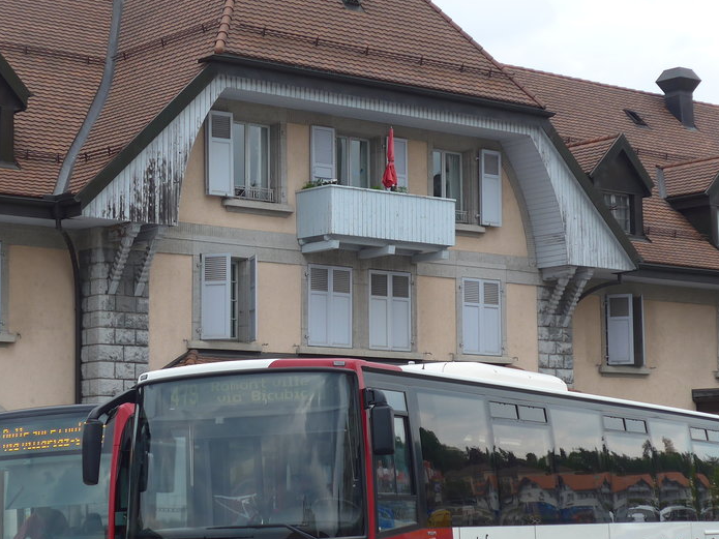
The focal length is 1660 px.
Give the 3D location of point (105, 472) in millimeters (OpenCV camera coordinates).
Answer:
(-2582, 2058, 16684)

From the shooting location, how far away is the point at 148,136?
90.5 feet

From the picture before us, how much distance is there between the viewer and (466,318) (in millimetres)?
33741

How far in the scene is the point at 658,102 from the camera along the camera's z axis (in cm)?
4722

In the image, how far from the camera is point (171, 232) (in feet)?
95.8

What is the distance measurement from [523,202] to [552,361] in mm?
3479

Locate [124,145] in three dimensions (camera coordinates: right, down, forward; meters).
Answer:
(-3.96, -2.09, 27.80)

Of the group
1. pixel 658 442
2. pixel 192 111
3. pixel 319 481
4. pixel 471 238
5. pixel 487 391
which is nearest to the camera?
pixel 319 481

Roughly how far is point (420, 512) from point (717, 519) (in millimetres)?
8932

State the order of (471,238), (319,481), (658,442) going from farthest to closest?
(471,238)
(658,442)
(319,481)

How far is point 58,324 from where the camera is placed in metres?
28.7

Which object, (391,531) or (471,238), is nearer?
(391,531)

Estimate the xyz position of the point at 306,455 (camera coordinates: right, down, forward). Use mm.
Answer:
(-428, 1510, 13402)

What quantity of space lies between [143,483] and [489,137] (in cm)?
2103

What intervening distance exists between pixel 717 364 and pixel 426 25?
11986 millimetres

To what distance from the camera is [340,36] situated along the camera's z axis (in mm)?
31715

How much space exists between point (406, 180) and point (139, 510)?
757 inches

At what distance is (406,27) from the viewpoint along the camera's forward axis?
33593 millimetres

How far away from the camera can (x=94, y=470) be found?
13.8 meters

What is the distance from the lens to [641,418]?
1962 centimetres

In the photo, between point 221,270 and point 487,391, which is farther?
point 221,270

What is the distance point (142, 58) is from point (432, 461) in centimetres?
1834

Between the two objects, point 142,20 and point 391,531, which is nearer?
point 391,531
